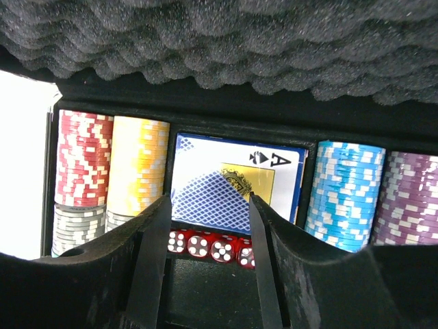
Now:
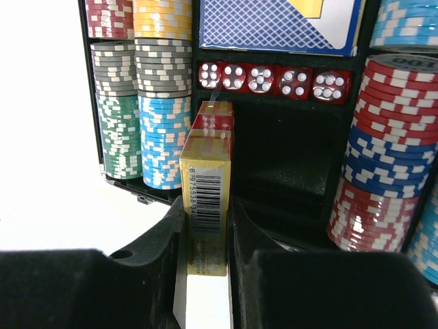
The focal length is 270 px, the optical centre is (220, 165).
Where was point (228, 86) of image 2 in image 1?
[193, 253]
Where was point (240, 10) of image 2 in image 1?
[206, 198]
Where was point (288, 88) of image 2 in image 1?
[245, 260]
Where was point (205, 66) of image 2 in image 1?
[172, 234]
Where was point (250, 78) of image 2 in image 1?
[214, 249]
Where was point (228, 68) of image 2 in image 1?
[194, 239]
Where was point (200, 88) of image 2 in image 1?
[166, 250]
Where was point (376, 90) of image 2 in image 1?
hidden
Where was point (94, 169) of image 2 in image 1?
hidden
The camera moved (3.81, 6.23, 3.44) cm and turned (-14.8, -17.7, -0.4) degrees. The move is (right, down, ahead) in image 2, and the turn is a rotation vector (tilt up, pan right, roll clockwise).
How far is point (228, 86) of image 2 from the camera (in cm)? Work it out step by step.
Same point in image 1: (193, 253)
Lens distortion: small
Without the rotation = (193, 253) rotated by (14.8, 17.7, 0.4) degrees = (277, 181)
Disparity in y = 181 - 86 = 95 px
Pixels from centre = 181 - 165 = 16 px
Depth = (focal length · move down - pixels from centre · move ahead) / disparity = (270 · 6.23 - 16 · 3.44) / 95 = (1682.1 - 55.04) / 95 = 1627.06 / 95 = 17.1 cm
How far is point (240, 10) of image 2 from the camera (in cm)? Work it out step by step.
Same point in image 1: (206, 198)
Lens distortion: small
Without the rotation = (206, 198) rotated by (14.8, 17.7, 0.4) degrees = (292, 127)
Disparity in y = 127 - 10 = 117 px
Pixels from centre = 127 - 165 = -38 px
Depth = (focal length · move down - pixels from centre · move ahead) / disparity = (270 · 6.23 - (-38) · 3.44) / 117 = (1682.1 - (-130.72)) / 117 = 1812.82 / 117 = 15.5 cm
